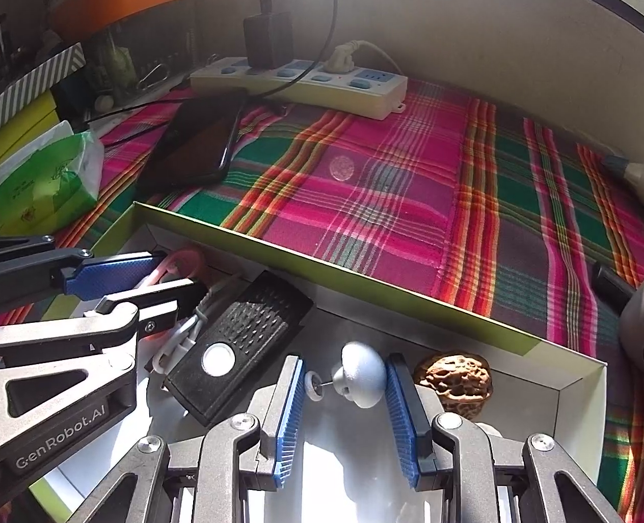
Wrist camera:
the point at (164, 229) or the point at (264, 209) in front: point at (164, 229)
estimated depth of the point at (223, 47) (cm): 41.1
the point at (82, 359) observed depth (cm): 6.6
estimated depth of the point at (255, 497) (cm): 9.4
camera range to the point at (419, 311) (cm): 11.3
